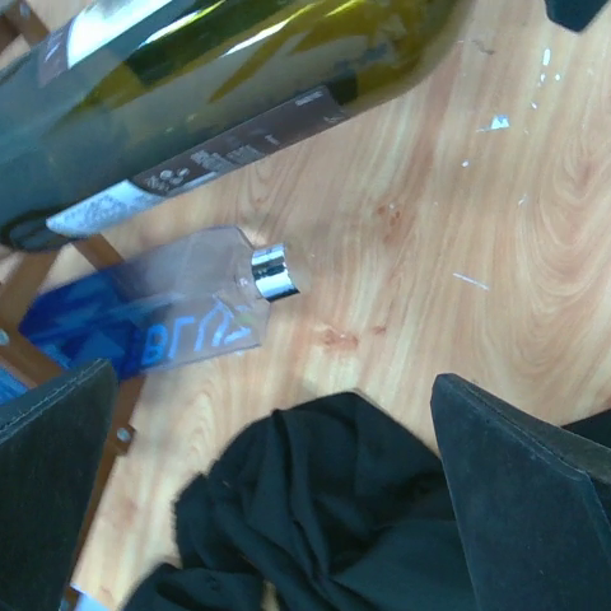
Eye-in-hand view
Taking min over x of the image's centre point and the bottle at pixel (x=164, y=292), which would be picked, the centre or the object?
the object
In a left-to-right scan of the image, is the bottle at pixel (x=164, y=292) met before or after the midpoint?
before
